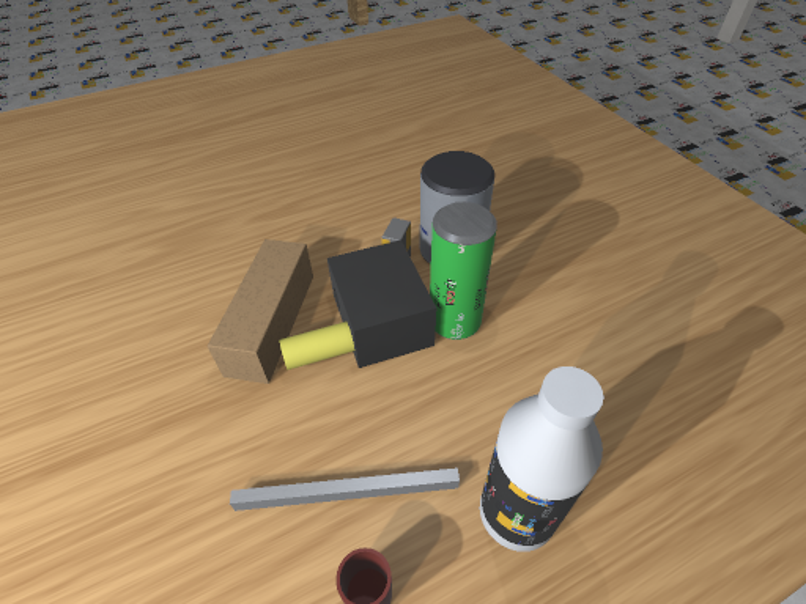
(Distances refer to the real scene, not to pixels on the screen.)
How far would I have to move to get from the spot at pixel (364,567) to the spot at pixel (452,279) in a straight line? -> 23.1 centimeters.
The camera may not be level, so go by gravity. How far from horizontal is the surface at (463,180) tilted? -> 0 deg.
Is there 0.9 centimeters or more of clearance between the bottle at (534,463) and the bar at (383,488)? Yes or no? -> Yes.
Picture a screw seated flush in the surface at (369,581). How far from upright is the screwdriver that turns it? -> 0 deg.
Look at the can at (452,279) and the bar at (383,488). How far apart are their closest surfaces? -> 13.5 centimeters.
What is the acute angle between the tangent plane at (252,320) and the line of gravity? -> 90 deg.
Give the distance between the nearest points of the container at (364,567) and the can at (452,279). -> 21.2 centimeters.
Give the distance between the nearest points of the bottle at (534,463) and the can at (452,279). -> 13.6 centimeters.
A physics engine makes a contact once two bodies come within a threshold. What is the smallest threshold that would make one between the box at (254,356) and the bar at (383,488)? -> 10.3 centimeters.
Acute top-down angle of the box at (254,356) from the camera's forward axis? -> 11 deg.
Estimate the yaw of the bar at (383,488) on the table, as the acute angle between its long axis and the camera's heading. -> 86 deg.
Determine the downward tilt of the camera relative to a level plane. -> 49 deg.
